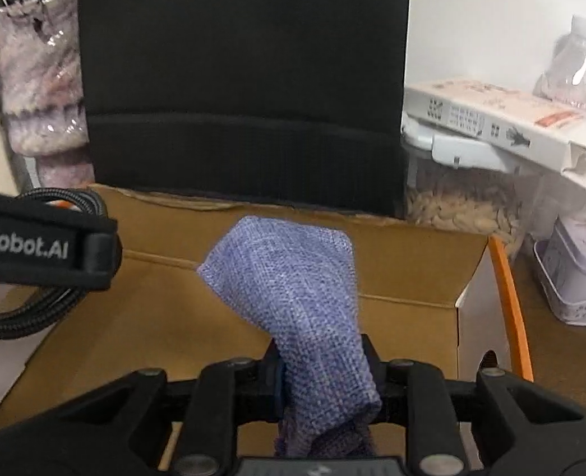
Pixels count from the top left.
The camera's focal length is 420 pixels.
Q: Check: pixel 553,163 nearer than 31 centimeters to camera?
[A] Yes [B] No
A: [A]
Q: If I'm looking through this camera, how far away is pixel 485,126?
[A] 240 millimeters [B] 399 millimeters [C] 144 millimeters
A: [A]
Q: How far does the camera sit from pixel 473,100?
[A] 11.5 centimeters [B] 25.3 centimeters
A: [B]
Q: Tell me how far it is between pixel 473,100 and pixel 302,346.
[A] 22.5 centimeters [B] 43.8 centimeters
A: [A]
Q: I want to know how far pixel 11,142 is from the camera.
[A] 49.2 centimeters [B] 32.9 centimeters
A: [B]
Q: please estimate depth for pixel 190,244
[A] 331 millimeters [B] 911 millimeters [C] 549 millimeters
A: [A]
